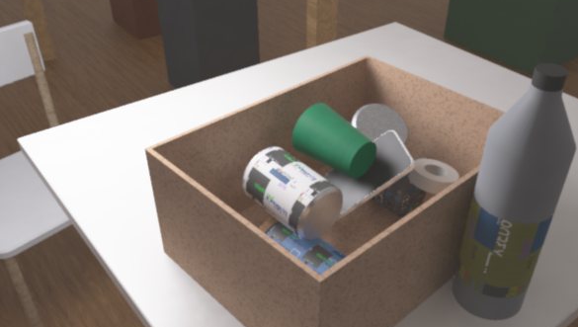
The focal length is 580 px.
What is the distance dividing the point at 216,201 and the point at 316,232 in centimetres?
13.9

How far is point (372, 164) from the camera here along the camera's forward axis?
77.0 centimetres

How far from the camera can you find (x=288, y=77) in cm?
123.9

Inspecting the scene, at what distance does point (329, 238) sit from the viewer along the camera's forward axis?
2.665 ft

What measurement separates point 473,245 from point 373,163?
17.9 centimetres

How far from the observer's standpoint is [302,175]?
0.680m

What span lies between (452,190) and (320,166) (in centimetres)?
34.8

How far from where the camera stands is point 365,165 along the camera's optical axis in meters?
0.760

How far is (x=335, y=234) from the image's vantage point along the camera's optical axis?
2.687 feet

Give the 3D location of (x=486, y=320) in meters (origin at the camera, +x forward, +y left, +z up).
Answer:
(0.690, -0.241, -0.192)

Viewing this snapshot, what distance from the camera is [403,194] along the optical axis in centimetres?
80.5

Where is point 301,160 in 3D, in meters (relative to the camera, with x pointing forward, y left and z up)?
(0.911, -0.020, 0.005)

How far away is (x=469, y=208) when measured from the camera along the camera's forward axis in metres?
0.688

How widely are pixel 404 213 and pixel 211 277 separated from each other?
11.83 inches

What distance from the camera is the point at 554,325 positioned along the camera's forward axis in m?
0.683

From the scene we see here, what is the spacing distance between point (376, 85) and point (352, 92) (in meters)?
0.040

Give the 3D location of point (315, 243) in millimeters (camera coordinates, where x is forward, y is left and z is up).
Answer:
(691, -32, -96)

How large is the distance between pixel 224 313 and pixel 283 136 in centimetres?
27.9
